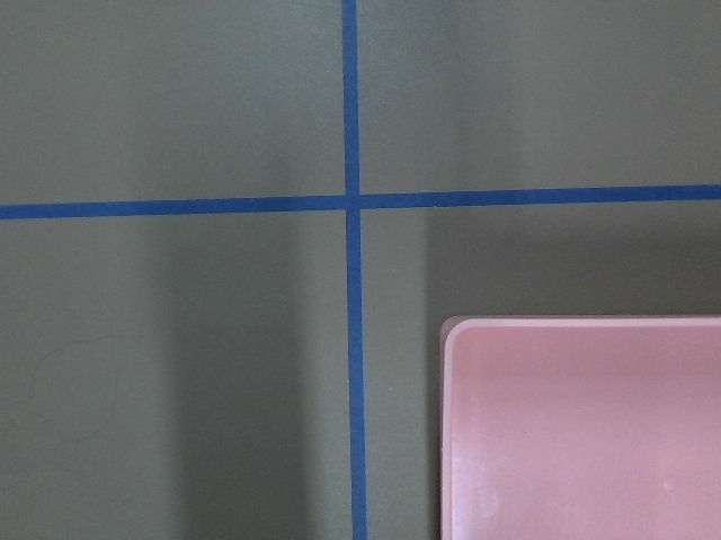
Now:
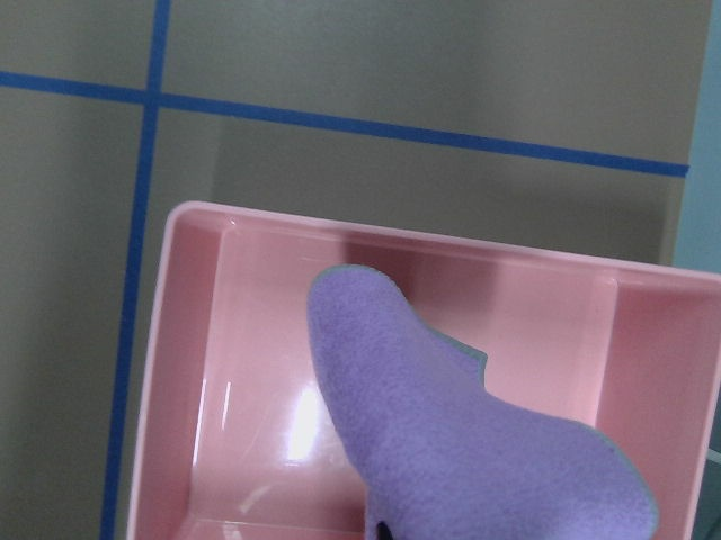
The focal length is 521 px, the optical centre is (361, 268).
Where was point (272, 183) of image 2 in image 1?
[484, 268]
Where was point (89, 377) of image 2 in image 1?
[325, 495]
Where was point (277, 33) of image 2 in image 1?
[468, 114]
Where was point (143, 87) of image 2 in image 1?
[343, 193]
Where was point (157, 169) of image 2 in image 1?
[366, 272]
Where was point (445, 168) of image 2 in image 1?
[667, 222]
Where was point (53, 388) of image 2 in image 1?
[291, 511]
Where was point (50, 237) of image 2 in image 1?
[270, 357]
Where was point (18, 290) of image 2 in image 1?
[246, 415]
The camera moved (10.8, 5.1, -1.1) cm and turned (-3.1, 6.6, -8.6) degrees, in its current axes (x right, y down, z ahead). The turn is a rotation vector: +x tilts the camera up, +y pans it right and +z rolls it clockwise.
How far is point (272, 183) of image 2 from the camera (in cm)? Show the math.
Match in image 1: (484, 268)
Lens distortion: small
Corrected for the turn = (484, 268) rotated by (3.1, -6.6, 8.6) degrees = (423, 254)
Disparity in x = 423 - 272 = 151 px
Pixels from centre = 423 - 361 = 62 px
Depth = (focal length * move right - pixels from centre * move ahead) / disparity = (521 * 10.8 - 62 * (-1.1)) / 151 = (5626.8 - (-68.2)) / 151 = 5695 / 151 = 37.7 cm
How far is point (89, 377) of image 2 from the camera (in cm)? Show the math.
Match in image 1: (325, 495)
Lens distortion: small
Corrected for the turn = (325, 495) rotated by (3.1, -6.6, 8.6) degrees = (234, 454)
Disparity in x = 234 - 89 = 145 px
Pixels from centre = 234 - 361 = -127 px
Depth = (focal length * move right - pixels from centre * move ahead) / disparity = (521 * 10.8 - (-127) * (-1.1)) / 145 = (5626.8 - 139.7) / 145 = 5487.1 / 145 = 37.8 cm
